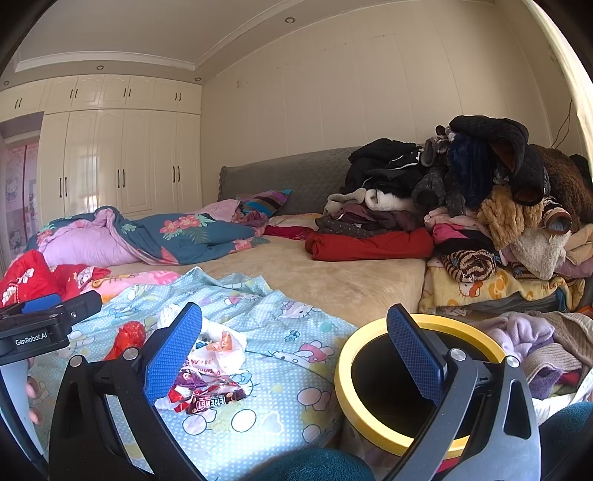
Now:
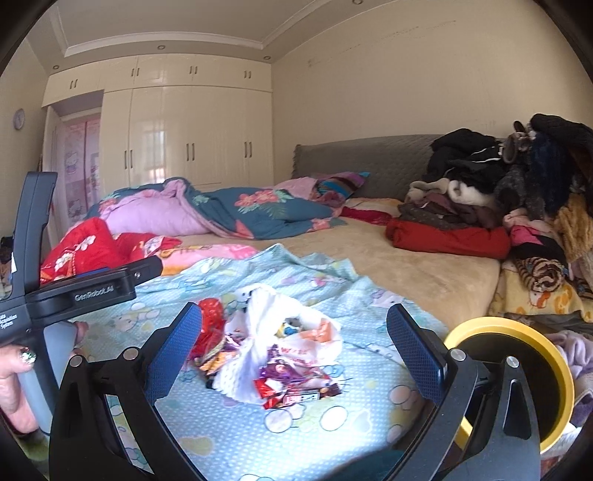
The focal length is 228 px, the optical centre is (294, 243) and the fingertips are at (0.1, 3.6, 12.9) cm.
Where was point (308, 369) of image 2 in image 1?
[217, 378]
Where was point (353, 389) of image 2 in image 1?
[260, 393]
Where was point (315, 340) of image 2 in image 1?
[215, 350]
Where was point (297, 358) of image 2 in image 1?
[206, 368]
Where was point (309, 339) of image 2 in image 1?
[212, 350]
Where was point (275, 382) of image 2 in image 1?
[183, 388]
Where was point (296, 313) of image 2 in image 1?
[205, 329]
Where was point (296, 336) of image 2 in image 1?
[203, 349]
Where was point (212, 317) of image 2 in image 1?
[135, 339]
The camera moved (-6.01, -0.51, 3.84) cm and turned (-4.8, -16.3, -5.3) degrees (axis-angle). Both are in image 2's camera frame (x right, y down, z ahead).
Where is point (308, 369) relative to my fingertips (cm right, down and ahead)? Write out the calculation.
In image 1: (217, 378)
Lens distortion: too large to triangulate
Estimated depth ~ 26.6 cm
Right of the camera ~ 1.8 cm
Down from the camera ~ 16.7 cm
From the fingertips = (right, down, depth) - fingertips = (1.8, 16.7, 26.6) - (0.1, 3.6, 12.9) = (1.7, 13.1, 13.7) cm
Between the fingers? no
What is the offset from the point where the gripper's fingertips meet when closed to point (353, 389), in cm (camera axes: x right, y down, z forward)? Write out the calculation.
In image 1: (260, 393)
Lens distortion: too large to triangulate
Estimated depth ~ 23.0 cm
Right of the camera ~ 7.2 cm
Down from the camera ~ 18.0 cm
From the fingertips = (right, down, depth) - fingertips = (7.2, 18.0, 23.0) - (0.1, 3.6, 12.9) = (7.1, 14.4, 10.1) cm
Between the fingers? no
